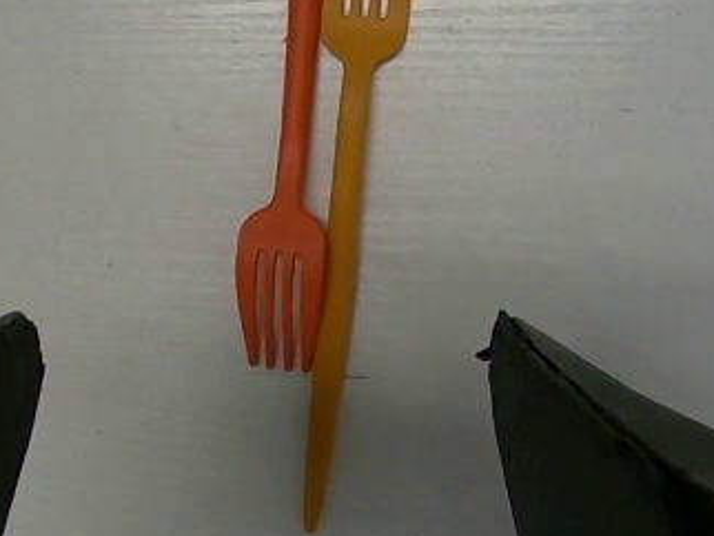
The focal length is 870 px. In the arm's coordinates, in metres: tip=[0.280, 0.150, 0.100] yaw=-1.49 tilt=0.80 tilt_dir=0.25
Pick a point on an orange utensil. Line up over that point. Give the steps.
Orange utensil: at (282, 238)
Where the gripper would land: (327, 275)
Gap right in the image ≈ -0.012 m
Gap up in the image ≈ 0.009 m
Image right, in the arm's axes = (cos(yaw), sin(yaw)) = (cos(-1.49), sin(-1.49)) = (0.081, -0.997)
Image up, in the arm's axes = (-sin(yaw), cos(yaw)) = (0.997, 0.081)
Move = gap right × image right + gap up × image up = -0.012 × (0.081, -0.997) + 0.009 × (0.997, 0.081) = (0.008, 0.013) m
Target = tip + move = (0.280, 0.150) + (0.008, 0.013) = (0.288, 0.163) m
Distance to move = √(0.008² + 0.013²) = 0.015 m
Lined up before moving (within 0.02 m)? 0.015 < 0.02, so yes
